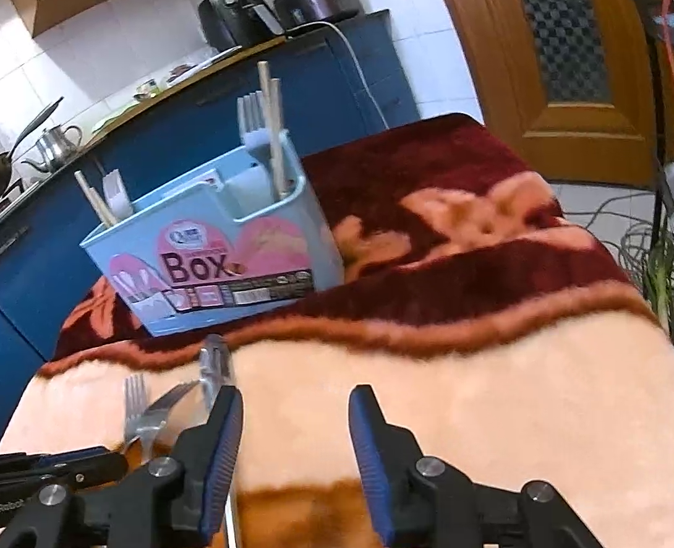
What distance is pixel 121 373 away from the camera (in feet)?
0.92

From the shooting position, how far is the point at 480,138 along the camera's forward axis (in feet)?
1.27

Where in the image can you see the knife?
(230, 489)

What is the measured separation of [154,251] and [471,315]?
0.22m

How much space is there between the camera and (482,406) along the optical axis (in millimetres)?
158

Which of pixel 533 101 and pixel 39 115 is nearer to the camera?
pixel 39 115

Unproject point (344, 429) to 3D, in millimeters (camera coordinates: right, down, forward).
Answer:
(5, 76, 175)

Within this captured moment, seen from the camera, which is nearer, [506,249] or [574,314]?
[574,314]

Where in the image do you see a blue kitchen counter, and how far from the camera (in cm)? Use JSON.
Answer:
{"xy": [45, 242], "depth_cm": 62.7}

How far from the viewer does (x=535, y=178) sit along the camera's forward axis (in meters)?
0.29

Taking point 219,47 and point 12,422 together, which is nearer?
point 12,422

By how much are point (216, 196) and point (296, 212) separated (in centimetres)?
5.4

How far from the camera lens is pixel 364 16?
3.959ft

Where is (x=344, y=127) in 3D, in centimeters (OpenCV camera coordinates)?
(3.5, -49.8, 122.6)

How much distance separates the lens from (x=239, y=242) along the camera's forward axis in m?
0.25

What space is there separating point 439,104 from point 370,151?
1.22 meters

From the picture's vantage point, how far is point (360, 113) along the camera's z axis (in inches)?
49.96

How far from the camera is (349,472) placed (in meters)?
0.15

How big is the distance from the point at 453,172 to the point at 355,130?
39.77 inches
